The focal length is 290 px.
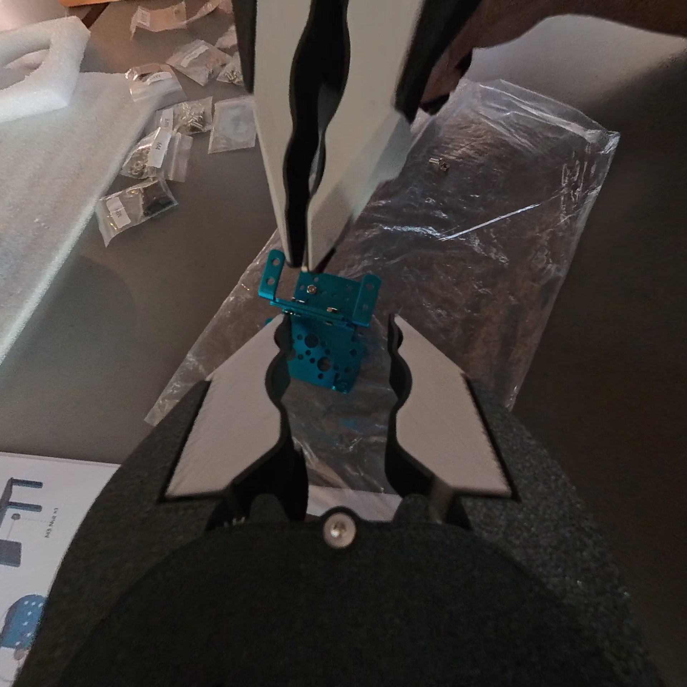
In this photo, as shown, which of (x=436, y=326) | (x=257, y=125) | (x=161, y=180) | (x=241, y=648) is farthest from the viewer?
(x=161, y=180)

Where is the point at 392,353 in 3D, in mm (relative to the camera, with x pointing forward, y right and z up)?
(125, 21, -4)

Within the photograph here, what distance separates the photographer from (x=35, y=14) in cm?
33.2

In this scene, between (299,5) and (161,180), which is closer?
(299,5)

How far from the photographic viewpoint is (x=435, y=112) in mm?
193

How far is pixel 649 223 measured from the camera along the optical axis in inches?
6.61

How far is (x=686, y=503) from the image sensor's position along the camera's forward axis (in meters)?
0.127

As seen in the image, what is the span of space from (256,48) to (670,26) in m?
0.268

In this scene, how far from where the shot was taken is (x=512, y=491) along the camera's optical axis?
62mm

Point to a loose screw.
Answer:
(438, 163)

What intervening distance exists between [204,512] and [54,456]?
7.15 inches

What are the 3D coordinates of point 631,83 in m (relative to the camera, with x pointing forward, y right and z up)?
(0.200, 0.200, 0.180)

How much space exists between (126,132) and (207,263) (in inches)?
6.18

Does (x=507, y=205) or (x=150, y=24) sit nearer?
(x=507, y=205)

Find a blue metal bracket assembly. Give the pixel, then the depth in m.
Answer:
[323,345], 0.153 m

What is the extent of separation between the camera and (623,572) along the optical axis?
12.2 cm

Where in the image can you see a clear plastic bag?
[464, 260]

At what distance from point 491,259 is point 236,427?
0.169 metres

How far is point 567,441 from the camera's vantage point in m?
0.140

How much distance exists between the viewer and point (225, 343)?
0.177m
